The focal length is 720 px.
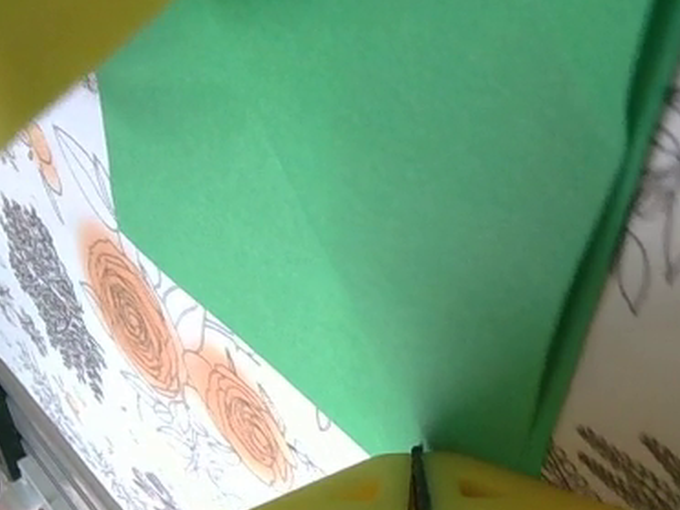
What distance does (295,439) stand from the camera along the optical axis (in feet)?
0.41

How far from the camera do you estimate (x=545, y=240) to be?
0.204 feet

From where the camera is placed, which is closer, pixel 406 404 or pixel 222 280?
pixel 406 404

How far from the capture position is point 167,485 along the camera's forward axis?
0.20 meters

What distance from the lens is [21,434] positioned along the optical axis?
1.232ft

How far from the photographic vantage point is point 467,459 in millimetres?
85

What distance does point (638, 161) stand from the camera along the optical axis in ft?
0.17

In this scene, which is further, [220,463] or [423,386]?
[220,463]

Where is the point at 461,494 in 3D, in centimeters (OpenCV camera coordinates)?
(1.3, 2.5, 7.6)

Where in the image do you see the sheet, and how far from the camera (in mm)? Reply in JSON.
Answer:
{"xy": [430, 86], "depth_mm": 65}

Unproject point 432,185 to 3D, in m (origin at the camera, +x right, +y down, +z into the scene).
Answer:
(0.009, -0.007, 0.070)

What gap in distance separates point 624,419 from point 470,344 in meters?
0.02

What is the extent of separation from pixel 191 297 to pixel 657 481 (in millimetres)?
90

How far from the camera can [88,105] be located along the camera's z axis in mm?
132

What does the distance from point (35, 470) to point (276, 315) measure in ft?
1.04

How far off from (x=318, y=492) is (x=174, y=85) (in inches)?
2.30

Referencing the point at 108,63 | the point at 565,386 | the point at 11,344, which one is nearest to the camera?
the point at 565,386

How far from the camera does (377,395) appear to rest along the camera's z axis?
0.311 ft
